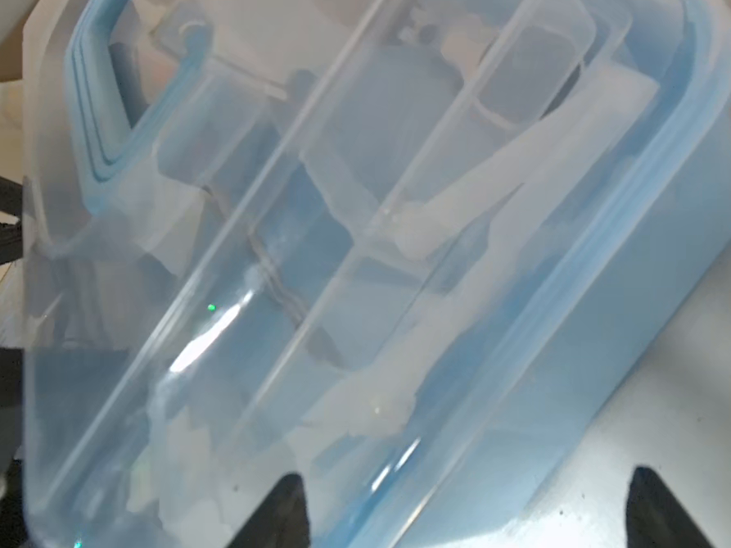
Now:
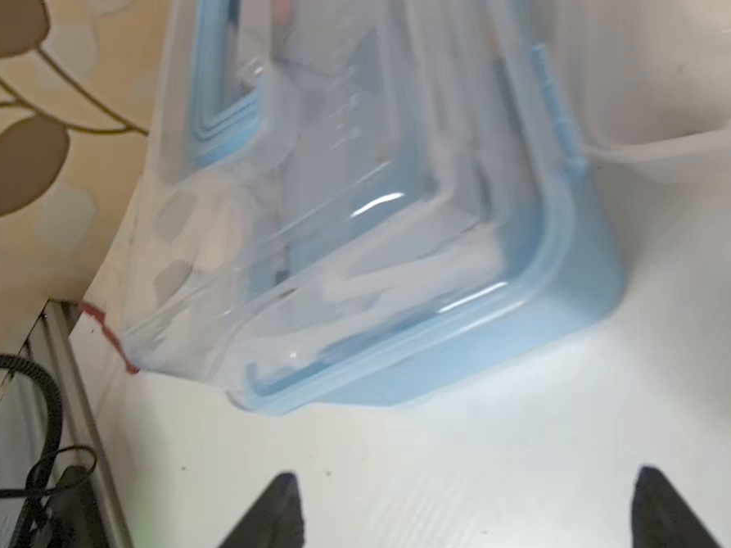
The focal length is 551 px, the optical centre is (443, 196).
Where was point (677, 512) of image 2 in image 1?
on the gripper
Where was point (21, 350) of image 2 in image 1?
hidden
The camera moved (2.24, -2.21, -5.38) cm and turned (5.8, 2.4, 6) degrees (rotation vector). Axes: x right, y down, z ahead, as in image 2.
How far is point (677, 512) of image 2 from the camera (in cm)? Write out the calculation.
Same point in image 1: it moves with the camera, so can't triangulate
Depth ≈ 8.3 cm
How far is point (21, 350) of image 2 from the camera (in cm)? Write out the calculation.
Same point in image 1: hidden, so can't triangulate
Depth ≈ 55.1 cm
